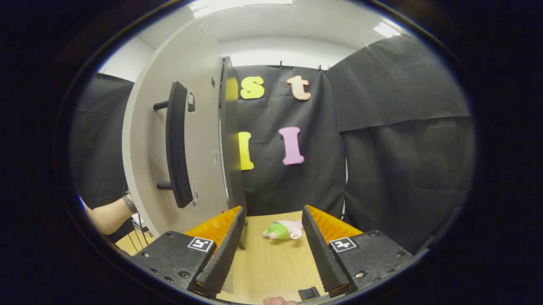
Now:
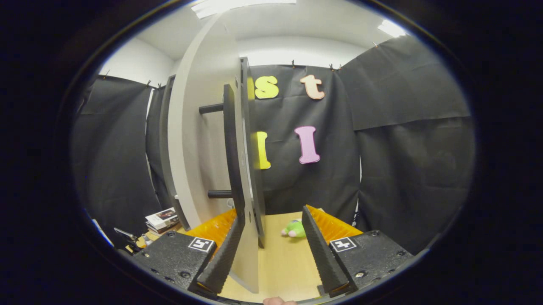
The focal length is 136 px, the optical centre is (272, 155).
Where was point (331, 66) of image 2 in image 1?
[319, 67]
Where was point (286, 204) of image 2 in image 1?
[269, 205]
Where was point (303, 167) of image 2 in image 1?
[287, 168]
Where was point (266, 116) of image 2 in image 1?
[250, 116]
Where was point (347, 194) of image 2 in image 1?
[333, 196]
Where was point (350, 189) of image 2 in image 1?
[336, 191]
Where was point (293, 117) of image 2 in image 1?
[277, 118]
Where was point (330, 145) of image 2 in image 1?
[315, 146]
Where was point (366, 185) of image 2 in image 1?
[353, 187]
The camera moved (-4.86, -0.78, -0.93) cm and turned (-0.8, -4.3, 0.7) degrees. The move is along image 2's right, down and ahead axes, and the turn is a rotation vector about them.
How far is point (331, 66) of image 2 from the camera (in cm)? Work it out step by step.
Same point in image 1: (319, 67)
Lens distortion: too large to triangulate
Estimated depth ≈ 93.2 cm
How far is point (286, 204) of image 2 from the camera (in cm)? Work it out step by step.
Same point in image 1: (269, 205)
Lens distortion: too large to triangulate
Estimated depth ≈ 100.4 cm
